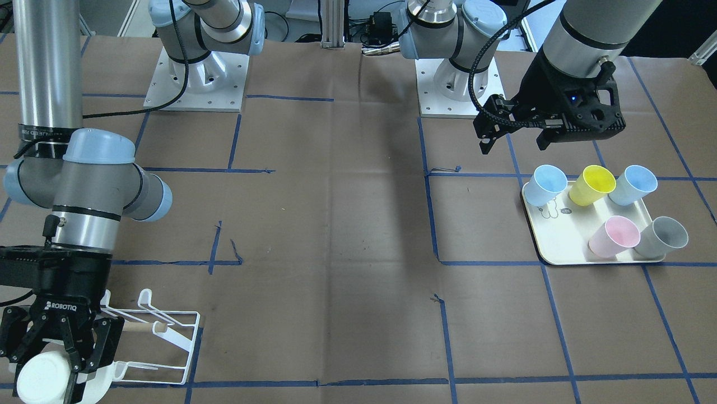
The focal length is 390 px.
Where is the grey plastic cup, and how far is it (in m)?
(662, 235), 0.879 m
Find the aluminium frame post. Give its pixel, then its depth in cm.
(332, 11), 109.0 cm
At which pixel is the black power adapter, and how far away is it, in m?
(380, 22), 2.235 m
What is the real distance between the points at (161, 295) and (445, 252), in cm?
61.0
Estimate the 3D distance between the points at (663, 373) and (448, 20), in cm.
87.1
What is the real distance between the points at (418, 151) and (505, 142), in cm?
24.2
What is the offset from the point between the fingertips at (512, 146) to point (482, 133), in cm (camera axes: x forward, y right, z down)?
-6.2, -6.5, -0.9
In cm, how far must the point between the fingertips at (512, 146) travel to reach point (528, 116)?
9.1
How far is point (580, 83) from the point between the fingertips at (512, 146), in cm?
17.2
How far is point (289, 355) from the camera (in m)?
0.757
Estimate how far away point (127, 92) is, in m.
1.081
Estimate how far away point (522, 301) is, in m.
0.835
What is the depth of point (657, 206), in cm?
97.2
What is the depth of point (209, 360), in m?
0.744
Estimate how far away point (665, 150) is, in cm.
106.0
